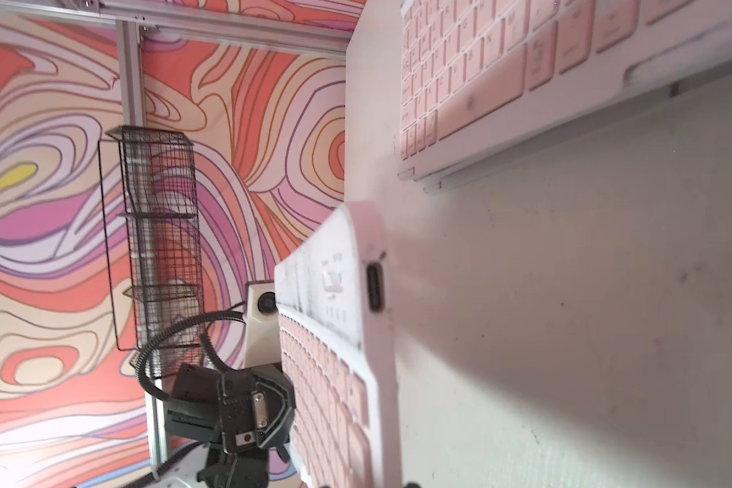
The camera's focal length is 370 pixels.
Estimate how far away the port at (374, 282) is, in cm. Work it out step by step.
Physical size ~ 1.0 cm
Edges: (374, 262), (376, 311)
Apparent size = sqrt((376 - 374)**2 + (311 - 262)**2) = 49 px
Depth = focal length * physical size / apparent size = 370 * 1.0 / 49 = 7.6 cm
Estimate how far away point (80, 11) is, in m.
0.59
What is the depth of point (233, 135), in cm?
69.9
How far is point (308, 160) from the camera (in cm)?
73.8
